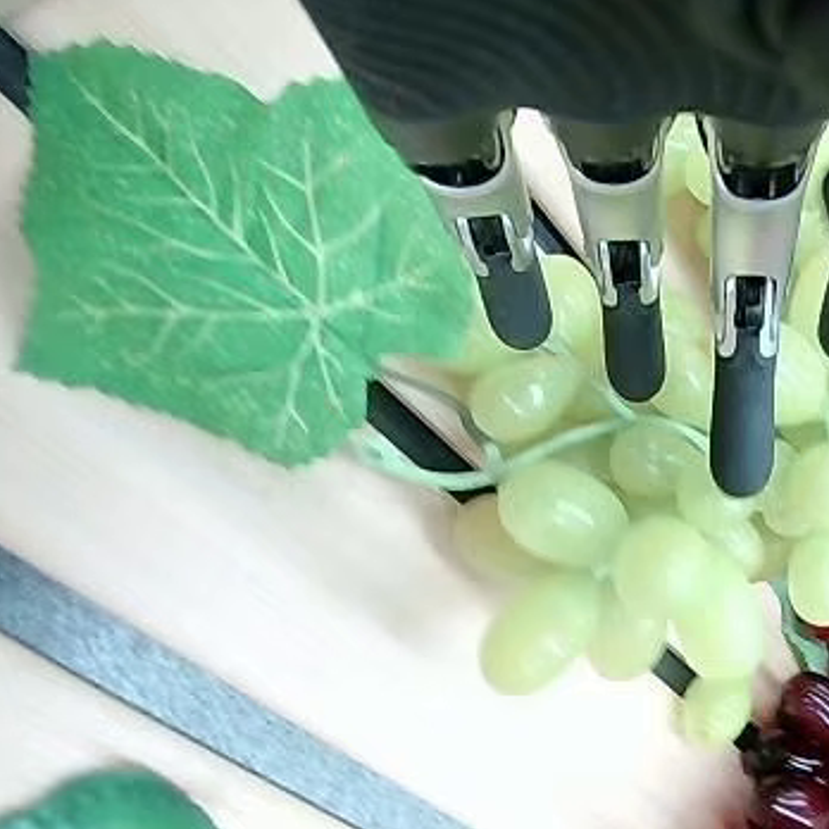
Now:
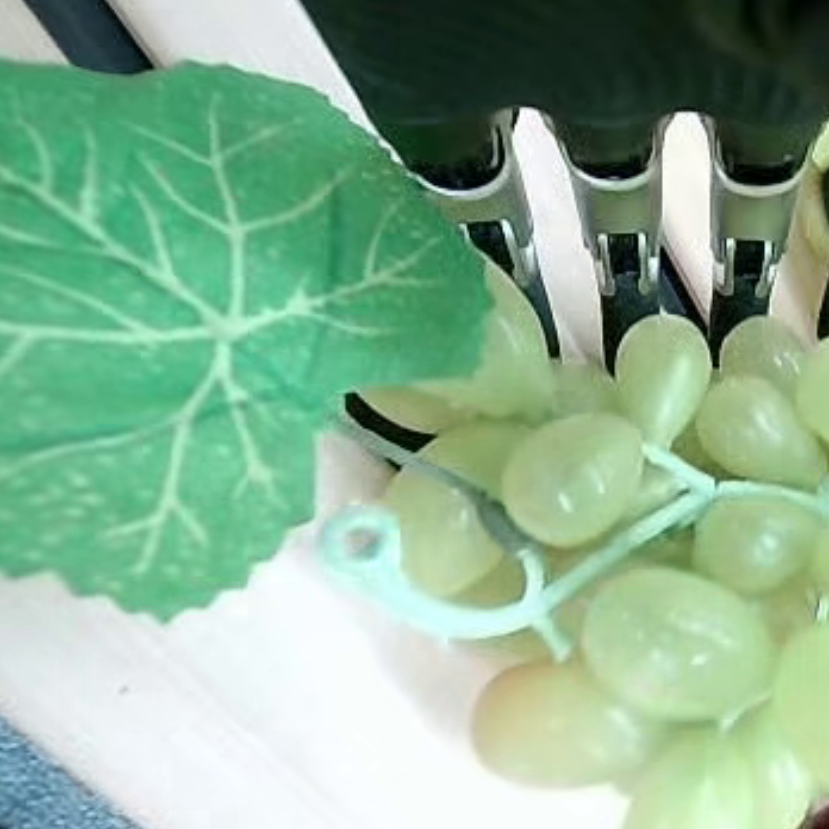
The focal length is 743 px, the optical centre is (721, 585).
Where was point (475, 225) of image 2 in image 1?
on the gripper
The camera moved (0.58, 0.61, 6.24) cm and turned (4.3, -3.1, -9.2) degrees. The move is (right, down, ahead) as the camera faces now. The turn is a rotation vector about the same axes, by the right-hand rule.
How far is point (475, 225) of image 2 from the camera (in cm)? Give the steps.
Match in image 1: it moves with the camera, so can't triangulate
Estimated depth ≈ 11.4 cm
